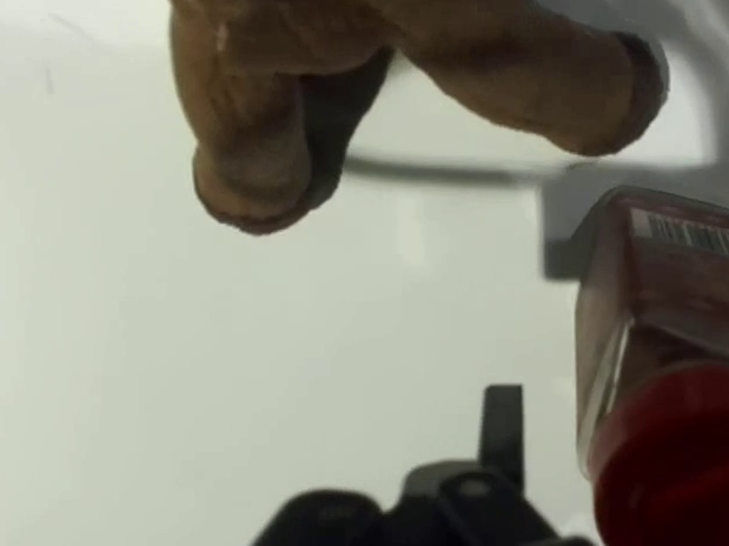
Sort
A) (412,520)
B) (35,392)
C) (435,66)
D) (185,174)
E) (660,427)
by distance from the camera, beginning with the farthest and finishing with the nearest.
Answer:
1. (35,392)
2. (185,174)
3. (435,66)
4. (660,427)
5. (412,520)

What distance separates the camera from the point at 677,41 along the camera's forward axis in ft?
0.70

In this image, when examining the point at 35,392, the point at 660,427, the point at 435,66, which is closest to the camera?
the point at 660,427

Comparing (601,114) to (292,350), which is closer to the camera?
(601,114)

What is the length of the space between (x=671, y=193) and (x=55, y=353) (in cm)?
20.0

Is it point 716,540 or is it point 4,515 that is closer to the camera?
point 716,540

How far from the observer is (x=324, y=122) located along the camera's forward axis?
24.3cm

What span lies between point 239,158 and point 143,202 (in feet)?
0.26

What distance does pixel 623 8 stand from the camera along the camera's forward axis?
0.702ft

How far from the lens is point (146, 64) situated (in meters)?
0.25

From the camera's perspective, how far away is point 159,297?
0.28m

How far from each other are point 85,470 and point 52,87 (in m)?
0.14

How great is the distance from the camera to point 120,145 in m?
0.26

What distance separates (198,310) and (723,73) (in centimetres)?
17.0

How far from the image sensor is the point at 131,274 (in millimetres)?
279

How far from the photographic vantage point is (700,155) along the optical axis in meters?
0.23

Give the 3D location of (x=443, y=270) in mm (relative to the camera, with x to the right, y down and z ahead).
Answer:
(24, -1, 257)

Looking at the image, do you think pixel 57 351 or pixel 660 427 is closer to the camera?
pixel 660 427

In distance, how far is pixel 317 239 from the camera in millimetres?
261

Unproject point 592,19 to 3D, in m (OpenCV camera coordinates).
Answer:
(0.058, -0.065, 0.216)

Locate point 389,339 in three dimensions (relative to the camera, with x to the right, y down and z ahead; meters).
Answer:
(0.008, 0.021, 0.272)

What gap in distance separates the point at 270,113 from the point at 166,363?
0.440 ft

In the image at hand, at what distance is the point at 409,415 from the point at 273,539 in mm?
175
